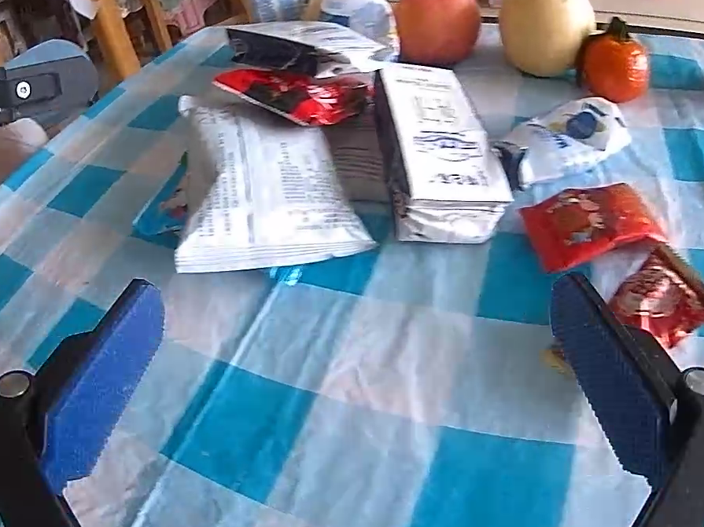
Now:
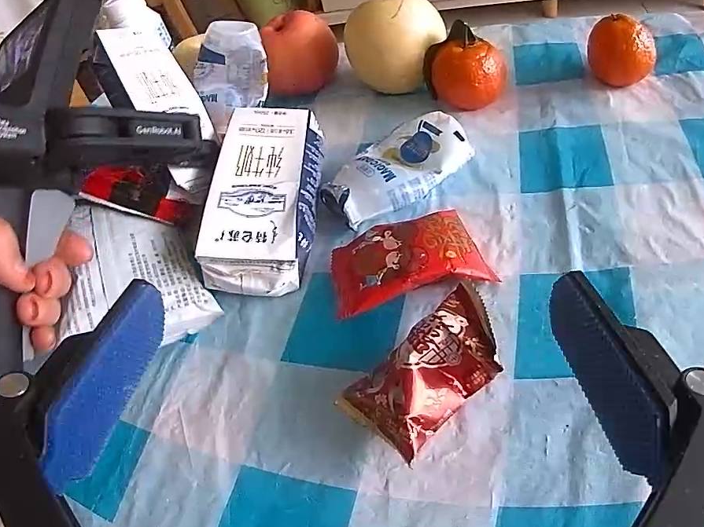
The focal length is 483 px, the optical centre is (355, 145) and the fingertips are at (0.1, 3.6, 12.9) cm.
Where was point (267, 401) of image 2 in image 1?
[466, 357]
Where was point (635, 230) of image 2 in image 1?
out of view
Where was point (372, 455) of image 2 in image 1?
[585, 408]
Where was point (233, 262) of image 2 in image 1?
[447, 205]
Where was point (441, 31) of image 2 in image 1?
[593, 25]
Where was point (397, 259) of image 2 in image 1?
[601, 219]
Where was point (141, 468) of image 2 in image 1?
[307, 437]
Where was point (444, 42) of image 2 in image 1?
[602, 35]
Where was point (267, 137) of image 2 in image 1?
[427, 90]
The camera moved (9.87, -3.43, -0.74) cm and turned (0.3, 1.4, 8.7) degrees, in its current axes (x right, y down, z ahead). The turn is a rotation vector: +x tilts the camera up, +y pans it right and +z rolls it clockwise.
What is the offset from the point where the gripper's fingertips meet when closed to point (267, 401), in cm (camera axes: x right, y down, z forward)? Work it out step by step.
In image 1: (466, 357)
Lens distortion: too large to triangulate
Depth by eye ≈ 20.1 cm
Right of the camera ≈ -4.1 cm
Down from the camera ≈ 12.0 cm
From the fingertips = (right, down, depth) − fingertips = (-4.1, 12.0, 20.1) − (0.1, 3.6, 12.9) = (-4.2, 8.4, 7.2) cm
Would closing now pinch that exact spot? no
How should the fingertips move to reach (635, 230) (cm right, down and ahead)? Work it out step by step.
In image 1: out of view, so can't triangulate
Depth by eye ≈ 21.5 cm
Right of the camera ≈ 14.4 cm
Down from the camera ≈ 4.4 cm
From the fingertips = (right, down, depth) − fingertips = (14.4, 4.4, 21.5) − (0.1, 3.6, 12.9) = (14.3, 0.8, 8.6) cm
Would closing now pinch that exact spot? no
